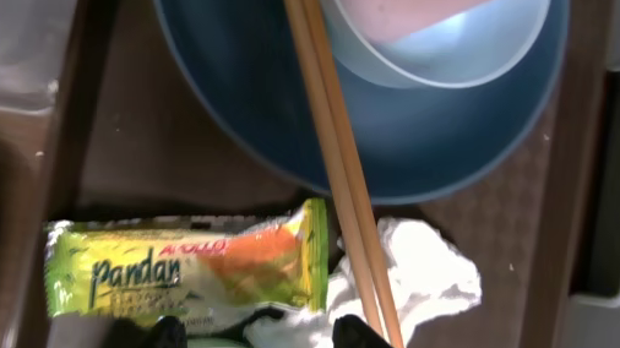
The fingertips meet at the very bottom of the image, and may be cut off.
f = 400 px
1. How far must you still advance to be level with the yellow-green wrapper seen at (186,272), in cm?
8.5
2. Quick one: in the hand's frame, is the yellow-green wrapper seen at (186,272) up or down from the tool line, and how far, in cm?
down: 4.6
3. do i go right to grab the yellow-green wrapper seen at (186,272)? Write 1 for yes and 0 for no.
0
